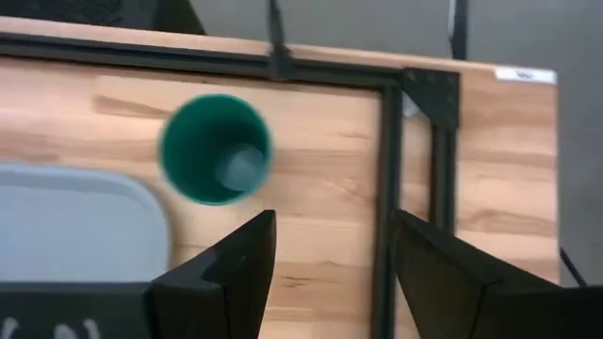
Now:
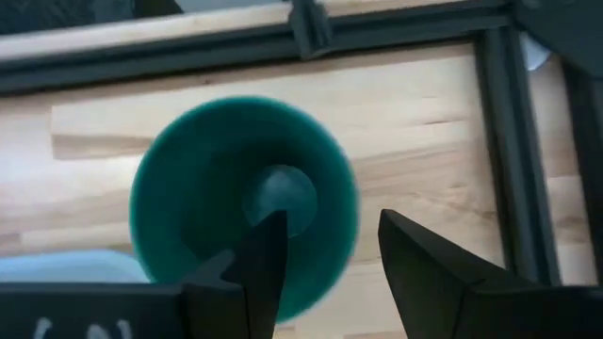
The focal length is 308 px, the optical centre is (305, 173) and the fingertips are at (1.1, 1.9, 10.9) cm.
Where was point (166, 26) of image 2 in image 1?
[188, 41]
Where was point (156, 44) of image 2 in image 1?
[179, 51]
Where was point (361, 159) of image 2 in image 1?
[300, 150]
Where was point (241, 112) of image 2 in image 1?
[225, 106]
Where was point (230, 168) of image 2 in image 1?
[212, 136]
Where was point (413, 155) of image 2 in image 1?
[331, 154]
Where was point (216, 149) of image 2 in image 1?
[206, 126]
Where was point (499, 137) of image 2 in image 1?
[381, 152]
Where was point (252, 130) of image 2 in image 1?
[229, 115]
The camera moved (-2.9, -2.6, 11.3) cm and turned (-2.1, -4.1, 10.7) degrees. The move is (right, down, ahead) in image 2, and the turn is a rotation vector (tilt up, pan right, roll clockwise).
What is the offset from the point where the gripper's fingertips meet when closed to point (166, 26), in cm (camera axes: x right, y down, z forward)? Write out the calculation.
Match in image 1: (188, 41)
Lens distortion: small
Corrected for the turn = (188, 41) rotated by (2.1, 4.1, -10.7) degrees = (188, 53)
Shift in y = 53 - 26 = 27 px
Pixels from centre = 53 - 173 = -120 px
Depth = (focal length * move down - pixels from centre * move ahead) / shift = (308 * (-2.6) - (-120) * 11.3) / 27 = (-800.8 - (-1356)) / 27 = 555.2 / 27 = 20.6 cm
Right of the camera ≈ -9.5 cm
Down from the camera ≈ -10.0 cm
Offset = (right, down, depth) - fingertips = (-9.5, -10.0, 20.6) - (1.1, 1.9, 10.9) = (-10.6, -11.9, 9.7) cm
Would the fingertips close on that exact spot? no
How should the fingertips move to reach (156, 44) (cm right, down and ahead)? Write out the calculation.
Match in image 1: (179, 51)
Lens distortion: small
Corrected for the turn = (179, 51) rotated by (2.1, 4.1, -10.7) degrees = (181, 65)
Shift in x = 181 - 156 = 25 px
Pixels from centre = 181 - 305 = -124 px
Depth = (focal length * move right - pixels from centre * move ahead) / shift = (308 * (-2.9) - (-124) * 11.3) / 25 = (-893.2 - (-1401.2)) / 25 = 508 / 25 = 20.3 cm
Right of the camera = (x - centre x) * depth / focal length = (156 - 305) * 20.3 / 308 = -9.8 cm
Down from the camera = (y - centre y) * depth / focal length = (44 - 173) * 20.3 / 308 = -8.5 cm
Offset = (right, down, depth) - fingertips = (-9.8, -8.5, 20.3) - (1.1, 1.9, 10.9) = (-10.9, -10.4, 9.4) cm
Would the fingertips close on that exact spot? no
